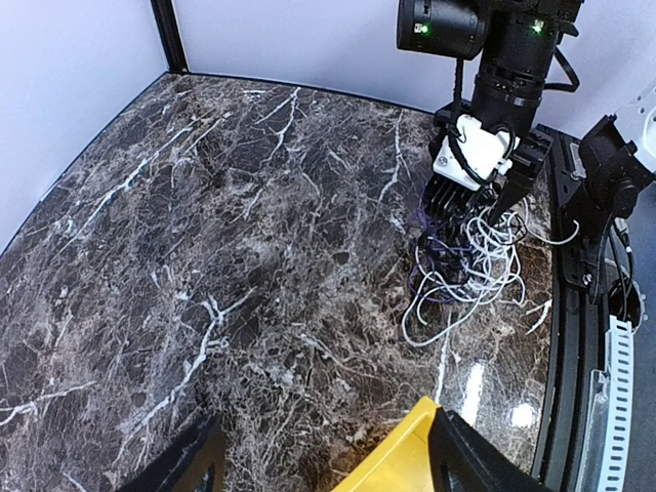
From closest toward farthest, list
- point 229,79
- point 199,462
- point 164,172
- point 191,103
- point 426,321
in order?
point 199,462 < point 426,321 < point 164,172 < point 191,103 < point 229,79

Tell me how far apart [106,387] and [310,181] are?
32.6cm

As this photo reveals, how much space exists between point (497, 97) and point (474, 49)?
0.044 meters

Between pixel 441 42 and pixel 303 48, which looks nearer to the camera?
pixel 441 42

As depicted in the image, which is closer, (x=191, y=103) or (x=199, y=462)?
(x=199, y=462)

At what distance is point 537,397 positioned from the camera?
27.2cm

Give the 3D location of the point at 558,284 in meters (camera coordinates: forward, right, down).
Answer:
(0.337, 0.273, 0.042)

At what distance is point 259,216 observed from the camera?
1.292 feet

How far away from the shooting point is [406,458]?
252 millimetres

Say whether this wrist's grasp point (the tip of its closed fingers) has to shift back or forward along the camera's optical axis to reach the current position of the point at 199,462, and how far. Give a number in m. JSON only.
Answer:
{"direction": "back", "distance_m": 0.023}

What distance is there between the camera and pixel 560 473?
0.228 meters

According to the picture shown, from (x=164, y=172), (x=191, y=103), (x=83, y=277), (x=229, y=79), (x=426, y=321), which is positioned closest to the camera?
(x=426, y=321)

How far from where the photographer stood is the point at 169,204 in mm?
408

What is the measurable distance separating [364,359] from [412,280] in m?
0.096

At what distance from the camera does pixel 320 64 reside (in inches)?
22.41

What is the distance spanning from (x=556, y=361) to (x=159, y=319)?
40.7cm

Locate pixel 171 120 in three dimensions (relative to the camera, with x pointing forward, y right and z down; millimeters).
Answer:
(506, -237, -203)

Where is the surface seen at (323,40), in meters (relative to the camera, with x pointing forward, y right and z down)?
(0.528, 0.007, -0.351)

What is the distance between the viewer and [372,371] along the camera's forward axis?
298 millimetres

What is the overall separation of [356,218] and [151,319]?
246 mm

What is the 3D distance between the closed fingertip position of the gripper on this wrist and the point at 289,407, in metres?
0.209

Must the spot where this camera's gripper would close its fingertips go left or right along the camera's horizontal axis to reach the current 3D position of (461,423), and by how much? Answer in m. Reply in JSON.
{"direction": "right", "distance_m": 0.035}

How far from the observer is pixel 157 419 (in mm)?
271

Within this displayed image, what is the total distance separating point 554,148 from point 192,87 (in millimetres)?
626

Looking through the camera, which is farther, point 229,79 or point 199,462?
point 229,79

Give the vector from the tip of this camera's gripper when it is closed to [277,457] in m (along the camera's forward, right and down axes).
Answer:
(0.165, -0.038, 0.122)

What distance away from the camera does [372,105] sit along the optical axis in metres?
0.511
